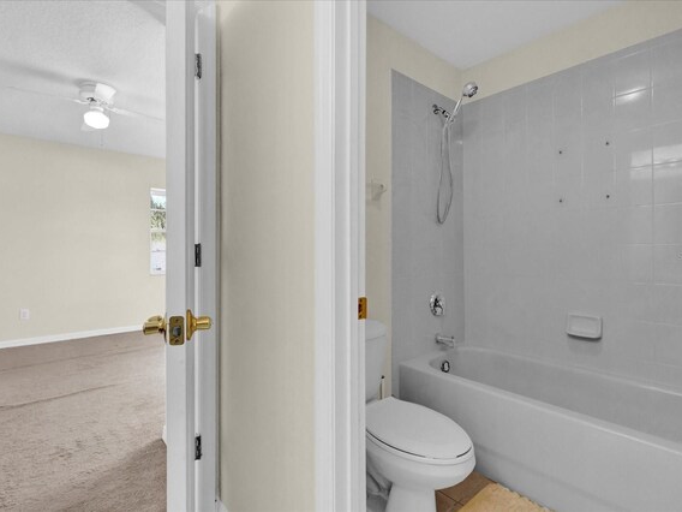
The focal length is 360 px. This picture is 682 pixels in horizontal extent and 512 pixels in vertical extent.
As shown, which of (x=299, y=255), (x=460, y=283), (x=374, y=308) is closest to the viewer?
(x=299, y=255)

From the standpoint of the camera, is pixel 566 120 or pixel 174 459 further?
pixel 566 120

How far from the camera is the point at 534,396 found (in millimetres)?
2242

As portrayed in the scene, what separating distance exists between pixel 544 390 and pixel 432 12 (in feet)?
7.44

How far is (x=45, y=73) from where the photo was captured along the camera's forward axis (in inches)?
104

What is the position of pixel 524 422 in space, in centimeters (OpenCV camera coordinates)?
(80, 72, 159)

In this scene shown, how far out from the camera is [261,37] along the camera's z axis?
1.09 meters

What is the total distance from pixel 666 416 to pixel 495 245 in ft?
4.04

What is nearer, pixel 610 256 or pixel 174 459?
pixel 174 459

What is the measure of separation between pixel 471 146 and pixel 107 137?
4016 mm

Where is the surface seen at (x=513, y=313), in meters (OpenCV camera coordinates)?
(1.13, 0.37, 2.40)

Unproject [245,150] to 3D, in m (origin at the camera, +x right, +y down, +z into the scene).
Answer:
(-0.31, -0.35, 1.20)

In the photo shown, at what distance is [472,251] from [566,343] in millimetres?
804

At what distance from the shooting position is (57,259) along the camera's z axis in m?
4.36

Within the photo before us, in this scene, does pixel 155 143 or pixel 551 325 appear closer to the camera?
pixel 551 325

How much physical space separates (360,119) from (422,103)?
5.38ft

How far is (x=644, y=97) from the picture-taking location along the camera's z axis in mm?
1910

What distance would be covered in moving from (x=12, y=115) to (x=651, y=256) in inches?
205

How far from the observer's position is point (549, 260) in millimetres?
2258

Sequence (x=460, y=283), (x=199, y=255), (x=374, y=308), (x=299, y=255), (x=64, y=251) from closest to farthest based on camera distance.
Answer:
(x=299, y=255), (x=199, y=255), (x=374, y=308), (x=460, y=283), (x=64, y=251)

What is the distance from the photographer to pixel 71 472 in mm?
1810

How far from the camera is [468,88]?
2.17 metres

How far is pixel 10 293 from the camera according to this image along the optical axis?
409 centimetres
